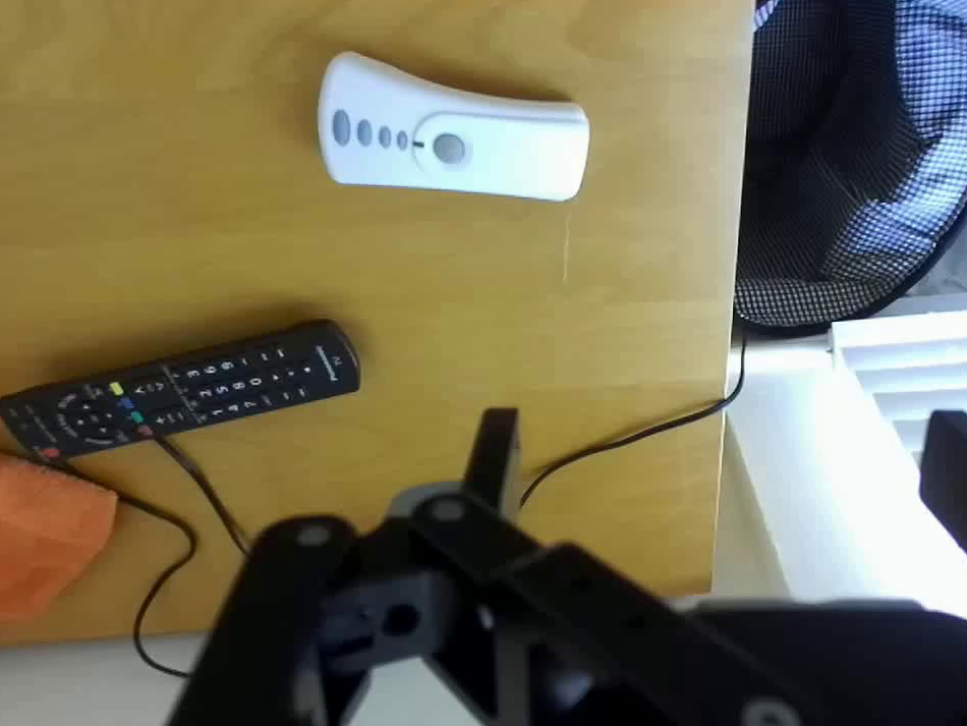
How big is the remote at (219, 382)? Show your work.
Physical size ~ 21.4 cm
Edge pixels: (11, 431), (353, 351)
Apparent size = sqrt((353 - 11)**2 + (431 - 351)**2) = 351 px
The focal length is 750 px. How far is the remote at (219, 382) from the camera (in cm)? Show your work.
Distance = focal length * physical size / apparent size = 750 * 21.4 / 351 = 45.7 cm
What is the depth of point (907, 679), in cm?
8.4
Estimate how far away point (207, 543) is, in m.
0.554
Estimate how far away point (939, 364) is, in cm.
79.9
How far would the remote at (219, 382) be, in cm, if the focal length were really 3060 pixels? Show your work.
Distance = focal length * physical size / apparent size = 3060 * 21.4 / 351 = 186.6 cm
